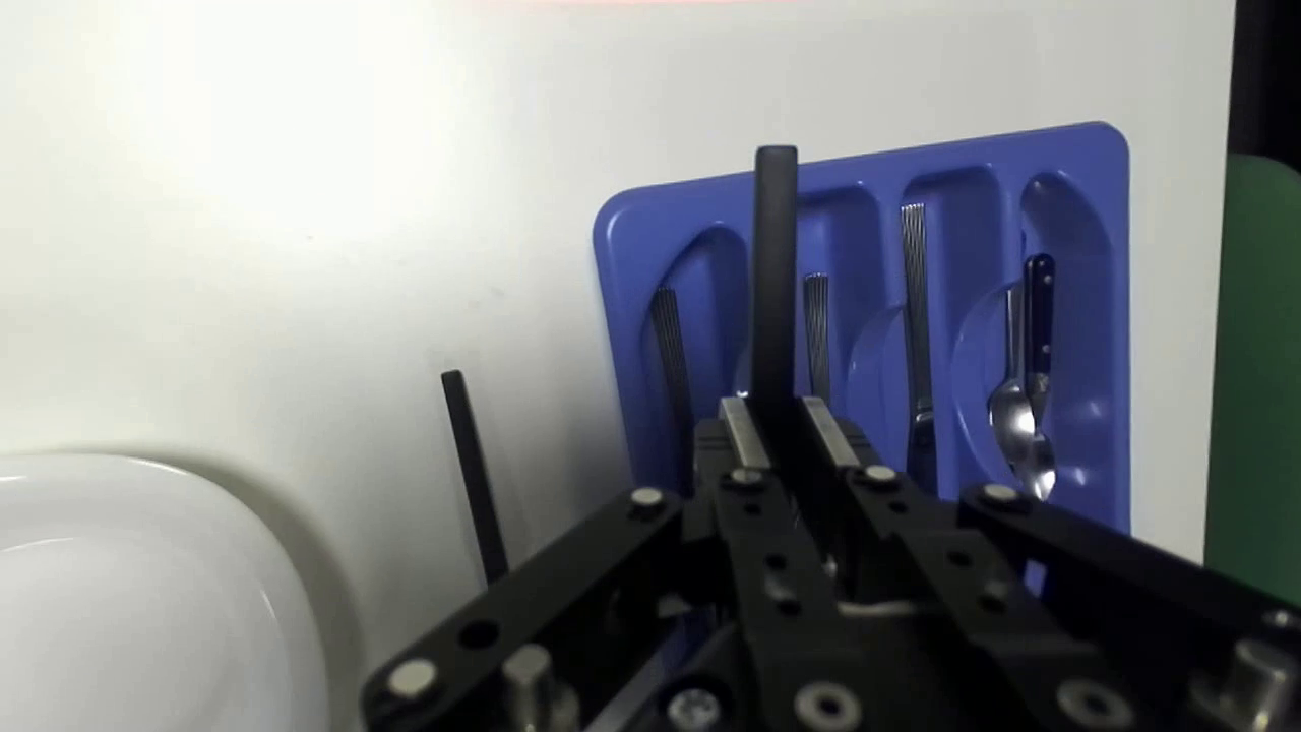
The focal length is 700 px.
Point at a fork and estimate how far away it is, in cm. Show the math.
Pixel: (773, 264)
Endpoints: (771, 426), (774, 145)
Size in pixels = √((774 - 771)² + (426 - 145)²) = 281 px
Physical size ≈ 6.4 cm
Distance from the camera = focal length · physical size / size in pixels = 700 · 6.4 / 281 = 15.9 cm
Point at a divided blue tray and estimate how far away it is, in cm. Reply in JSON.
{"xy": [1096, 295], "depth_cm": 41.0}
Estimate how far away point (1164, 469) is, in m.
0.47
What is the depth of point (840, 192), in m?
0.33
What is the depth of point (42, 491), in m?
0.29
